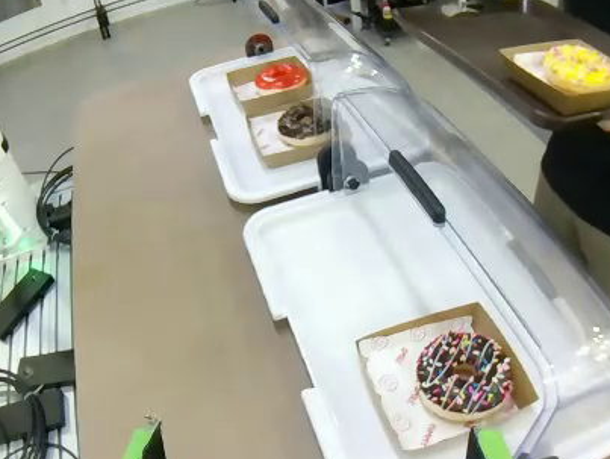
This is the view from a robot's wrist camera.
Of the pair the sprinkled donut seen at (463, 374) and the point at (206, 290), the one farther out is the point at (206, 290).
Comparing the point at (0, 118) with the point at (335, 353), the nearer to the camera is the point at (335, 353).
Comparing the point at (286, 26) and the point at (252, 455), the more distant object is the point at (286, 26).
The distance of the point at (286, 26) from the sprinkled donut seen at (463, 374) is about 52.4 centimetres.
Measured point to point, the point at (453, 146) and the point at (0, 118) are 332.5 centimetres apart.
